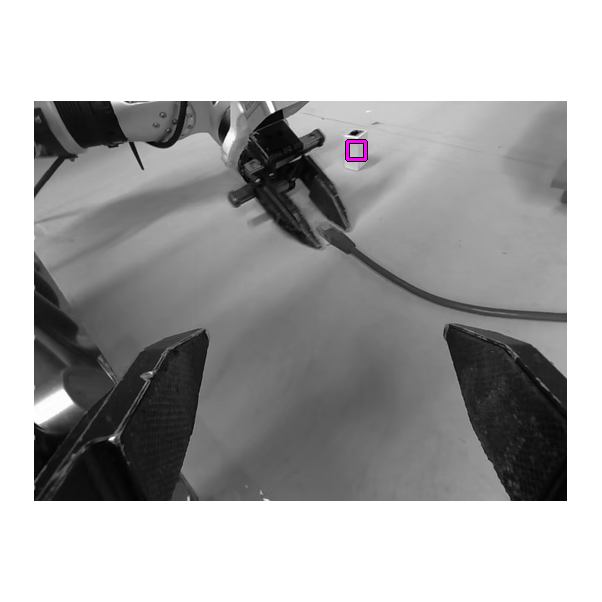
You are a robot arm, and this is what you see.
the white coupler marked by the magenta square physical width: 2.3 centimetres
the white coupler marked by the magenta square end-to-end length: 4.2 centimetres
